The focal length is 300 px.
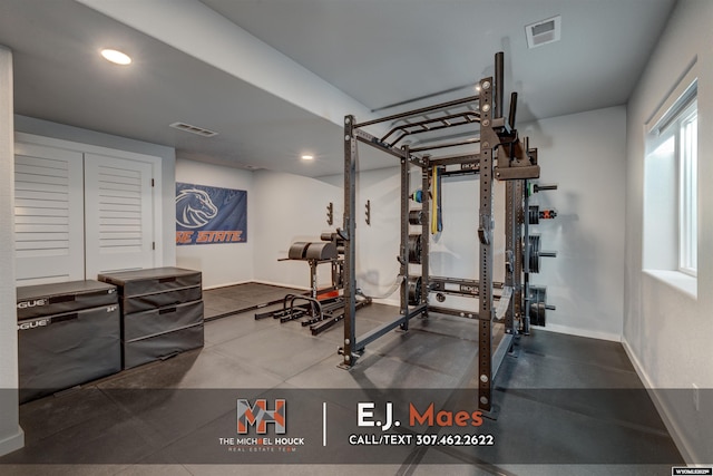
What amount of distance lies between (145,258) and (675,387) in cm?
521

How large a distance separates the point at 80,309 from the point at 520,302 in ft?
14.4

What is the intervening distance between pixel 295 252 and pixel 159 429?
3.04 m

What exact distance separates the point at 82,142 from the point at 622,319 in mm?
6457

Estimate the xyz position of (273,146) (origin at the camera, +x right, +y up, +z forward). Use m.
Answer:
(-1.13, 1.25, 4.14)

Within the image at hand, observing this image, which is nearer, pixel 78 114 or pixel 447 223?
pixel 78 114

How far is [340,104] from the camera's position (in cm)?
327

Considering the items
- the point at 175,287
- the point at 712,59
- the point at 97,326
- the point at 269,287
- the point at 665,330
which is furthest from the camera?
the point at 269,287

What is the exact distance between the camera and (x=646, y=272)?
2545mm

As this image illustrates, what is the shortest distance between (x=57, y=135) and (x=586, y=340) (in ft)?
20.8

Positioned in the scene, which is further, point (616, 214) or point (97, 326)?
point (616, 214)

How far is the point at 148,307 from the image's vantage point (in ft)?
9.72

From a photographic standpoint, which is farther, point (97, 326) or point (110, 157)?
point (110, 157)

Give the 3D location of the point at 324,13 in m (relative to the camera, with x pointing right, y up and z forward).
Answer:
(-0.22, 1.55, 2.11)

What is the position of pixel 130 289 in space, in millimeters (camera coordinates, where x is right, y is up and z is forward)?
(-2108, -479, 2840)

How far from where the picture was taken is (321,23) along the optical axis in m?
2.22

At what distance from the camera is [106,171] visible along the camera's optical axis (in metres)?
3.57

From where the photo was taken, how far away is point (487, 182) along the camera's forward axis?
2.16m

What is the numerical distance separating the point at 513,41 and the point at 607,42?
739 millimetres

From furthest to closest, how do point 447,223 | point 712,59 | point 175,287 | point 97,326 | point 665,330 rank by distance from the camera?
point 447,223 > point 175,287 > point 97,326 > point 665,330 > point 712,59

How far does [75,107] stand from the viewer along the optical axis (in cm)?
281

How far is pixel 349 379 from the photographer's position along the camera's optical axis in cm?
266

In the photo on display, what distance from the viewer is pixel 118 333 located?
2773mm
